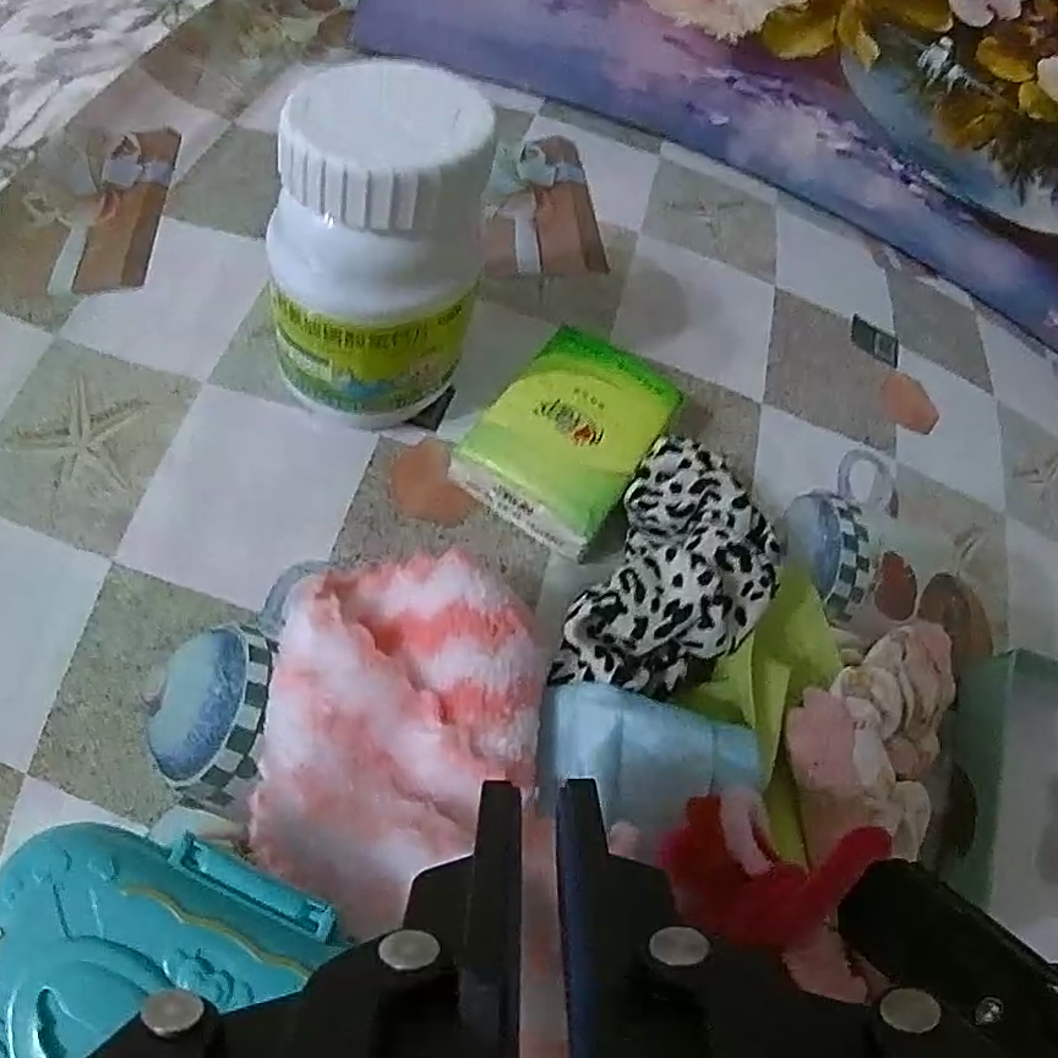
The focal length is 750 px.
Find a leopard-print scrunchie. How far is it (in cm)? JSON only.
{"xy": [690, 589], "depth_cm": 17.1}
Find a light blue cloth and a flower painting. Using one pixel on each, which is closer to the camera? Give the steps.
Light blue cloth: at (649, 754), depth ≈ 16.0 cm
Flower painting: at (833, 9), depth ≈ 23.6 cm
Comparison: 16.0 < 23.6
Closer: light blue cloth
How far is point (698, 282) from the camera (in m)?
0.279
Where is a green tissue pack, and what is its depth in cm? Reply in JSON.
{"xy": [554, 456], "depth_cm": 21.1}
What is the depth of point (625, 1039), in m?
0.070
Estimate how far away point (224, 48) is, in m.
0.263
